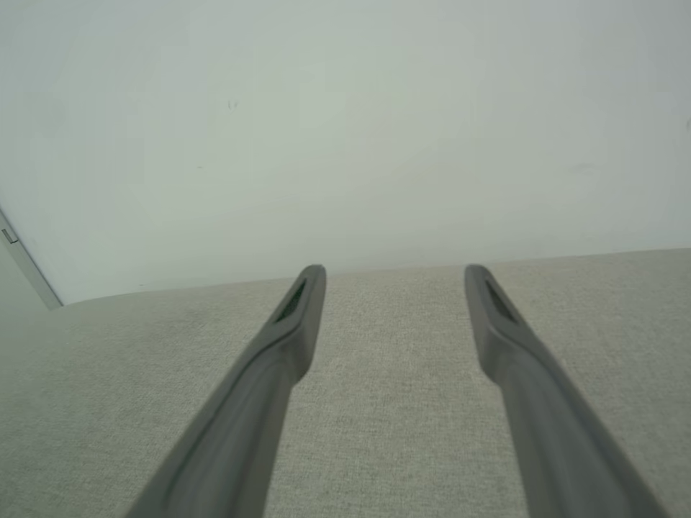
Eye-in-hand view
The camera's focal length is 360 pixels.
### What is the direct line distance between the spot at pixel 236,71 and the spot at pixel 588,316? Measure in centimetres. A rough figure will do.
approximately 61cm

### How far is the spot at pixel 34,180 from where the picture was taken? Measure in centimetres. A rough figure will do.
approximately 80cm

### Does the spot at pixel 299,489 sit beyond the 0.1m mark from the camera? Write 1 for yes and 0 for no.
1

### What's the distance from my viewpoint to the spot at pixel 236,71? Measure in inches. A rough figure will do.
approximately 23in

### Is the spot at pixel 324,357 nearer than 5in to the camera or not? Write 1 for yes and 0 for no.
0

